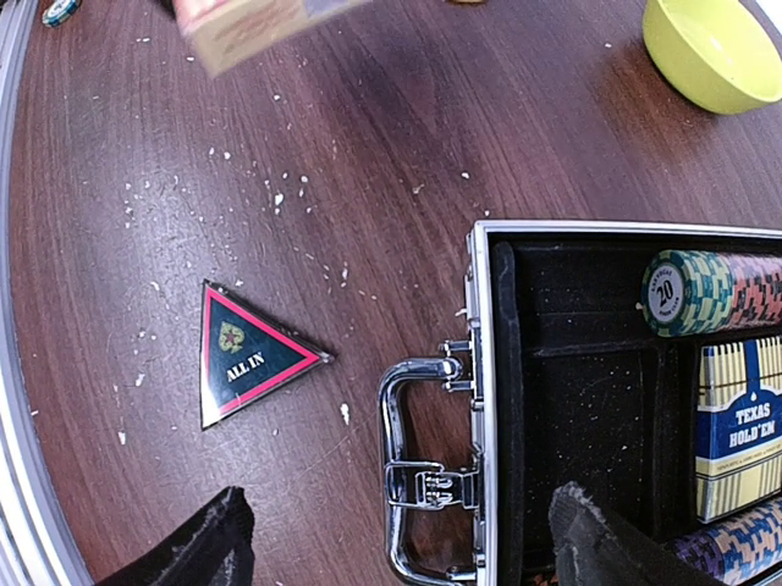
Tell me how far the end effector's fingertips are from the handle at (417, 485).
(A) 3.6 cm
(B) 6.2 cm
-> B
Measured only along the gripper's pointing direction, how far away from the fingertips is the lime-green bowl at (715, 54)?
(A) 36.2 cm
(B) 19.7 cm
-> B
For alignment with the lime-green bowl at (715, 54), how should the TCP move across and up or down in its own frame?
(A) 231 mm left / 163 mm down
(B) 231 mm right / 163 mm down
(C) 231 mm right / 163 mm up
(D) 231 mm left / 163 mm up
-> C
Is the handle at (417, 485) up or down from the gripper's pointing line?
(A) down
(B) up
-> A
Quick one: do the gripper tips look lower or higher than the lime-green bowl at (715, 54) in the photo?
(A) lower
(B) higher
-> A
